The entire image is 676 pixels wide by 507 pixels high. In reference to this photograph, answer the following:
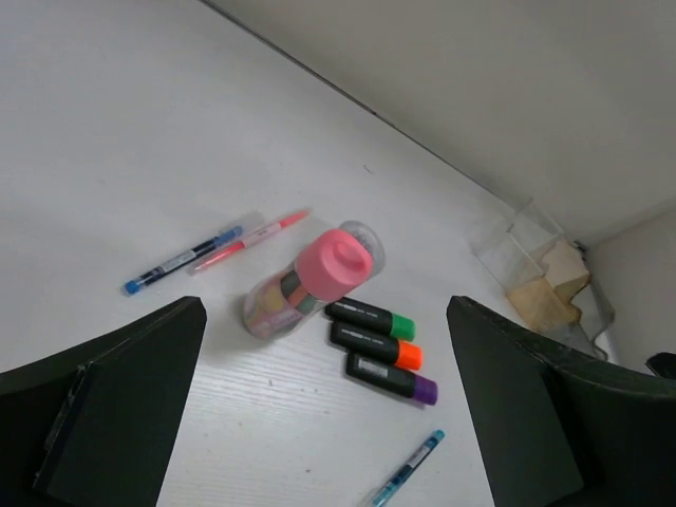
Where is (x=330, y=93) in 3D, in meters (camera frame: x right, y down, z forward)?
(-0.015, -0.229, 0.569)

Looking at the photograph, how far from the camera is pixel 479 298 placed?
0.57 meters

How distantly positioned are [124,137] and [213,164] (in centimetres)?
7.9

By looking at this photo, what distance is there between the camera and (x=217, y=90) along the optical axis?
0.44m

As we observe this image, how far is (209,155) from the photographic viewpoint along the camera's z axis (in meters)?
0.40

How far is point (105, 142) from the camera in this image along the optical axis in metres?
0.34

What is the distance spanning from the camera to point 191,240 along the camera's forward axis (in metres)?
0.34

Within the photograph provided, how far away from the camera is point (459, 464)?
416 millimetres

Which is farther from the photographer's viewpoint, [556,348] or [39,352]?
[39,352]

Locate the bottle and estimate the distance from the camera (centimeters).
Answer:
(311, 277), 26.4 centimeters

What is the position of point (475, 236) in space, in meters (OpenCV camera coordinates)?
(0.208, -0.036, 0.638)

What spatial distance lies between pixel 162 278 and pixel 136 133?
0.452 feet

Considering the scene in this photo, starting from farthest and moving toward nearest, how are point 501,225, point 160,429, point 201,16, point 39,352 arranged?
1. point 501,225
2. point 201,16
3. point 39,352
4. point 160,429

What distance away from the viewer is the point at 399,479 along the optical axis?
359mm

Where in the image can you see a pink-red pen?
[249, 239]

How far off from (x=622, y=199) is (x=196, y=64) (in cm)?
77.1

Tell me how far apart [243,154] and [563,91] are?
0.47m

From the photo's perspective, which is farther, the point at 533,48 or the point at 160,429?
the point at 533,48

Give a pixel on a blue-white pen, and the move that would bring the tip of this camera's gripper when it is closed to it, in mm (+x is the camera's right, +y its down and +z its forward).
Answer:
(182, 257), offset (-119, -18, 175)

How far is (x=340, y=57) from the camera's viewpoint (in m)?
0.56
